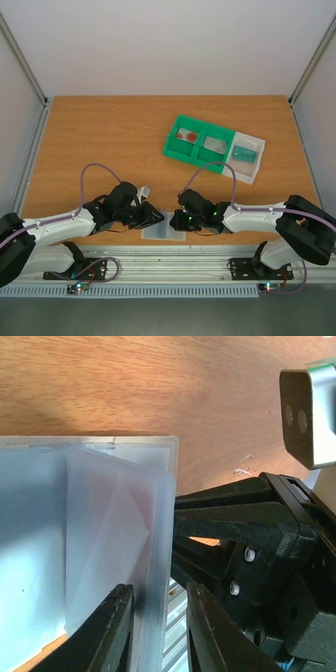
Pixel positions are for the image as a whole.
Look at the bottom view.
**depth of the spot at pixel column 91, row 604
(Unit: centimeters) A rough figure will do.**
Approximately 13 centimeters

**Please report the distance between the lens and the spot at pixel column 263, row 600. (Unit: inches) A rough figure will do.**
Approximately 5 inches

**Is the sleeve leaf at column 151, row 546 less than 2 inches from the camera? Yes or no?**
No

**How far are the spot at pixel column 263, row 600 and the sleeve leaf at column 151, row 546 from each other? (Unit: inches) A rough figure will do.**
Approximately 3 inches

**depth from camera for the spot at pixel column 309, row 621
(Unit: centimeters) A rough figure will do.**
Approximately 11 centimeters

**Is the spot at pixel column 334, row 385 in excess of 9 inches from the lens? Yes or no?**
No

